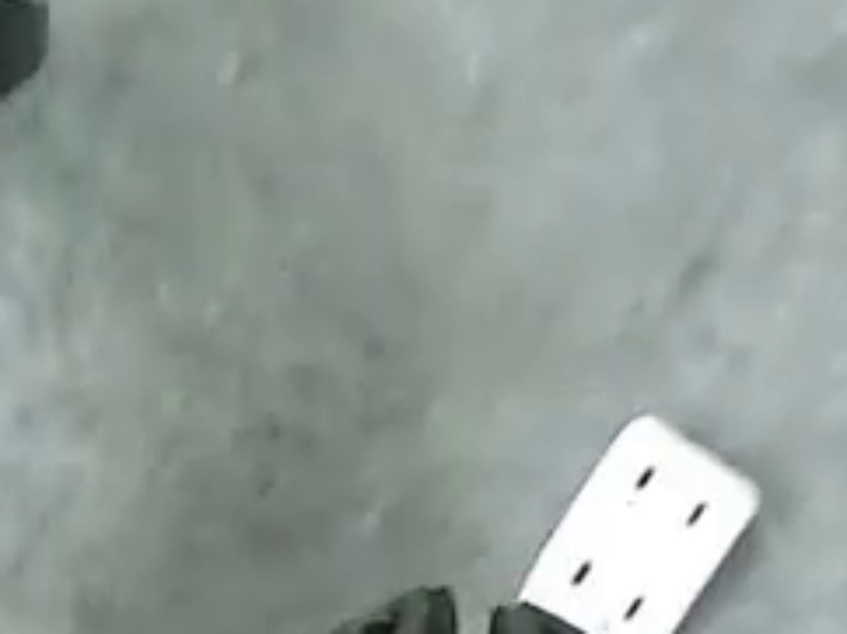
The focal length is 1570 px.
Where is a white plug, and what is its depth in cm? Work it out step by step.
Pixel: (659, 520)
Edge pixels: (574, 499), (706, 585)
Size in pixels = √((706 − 574)² + (585 − 499)²) = 158 px
Physical size ≈ 3.1 cm
Depth = focal length × physical size ÷ size in pixels = 1570 × 3.1 ÷ 158 = 30.8 cm
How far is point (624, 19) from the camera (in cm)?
34.8
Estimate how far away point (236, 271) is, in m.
0.340
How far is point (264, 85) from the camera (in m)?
0.347
